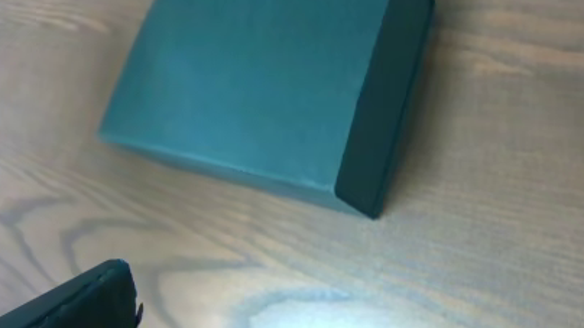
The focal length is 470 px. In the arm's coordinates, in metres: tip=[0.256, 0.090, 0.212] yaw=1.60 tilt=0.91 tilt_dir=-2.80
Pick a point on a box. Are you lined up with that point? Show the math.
Box: pixel (262, 94)
Spot straight below the gripper: (490, 320)
Offset right in the picture ≈ -0.118 m
Offset up in the picture ≈ 0.133 m
Picture right, in the arm's axes = (cos(yaw), sin(yaw)) = (cos(1.60), sin(1.60)) = (-0.029, 1.000)
Picture up, in the arm's axes = (-sin(yaw), cos(yaw)) = (-1.000, -0.029)
Move = offset right · picture right + offset up · picture up = -0.118 · (-0.029, 1.000) + 0.133 · (-1.000, -0.029) = (-0.130, -0.122) m
Target = tip + move = (0.256, 0.090) + (-0.130, -0.122) = (0.126, -0.032) m
Distance to move = √((-0.130)² + (-0.122)²) = 0.178 m
Lined up (within 0.02 m)? 0.178 ≥ 0.02, so no
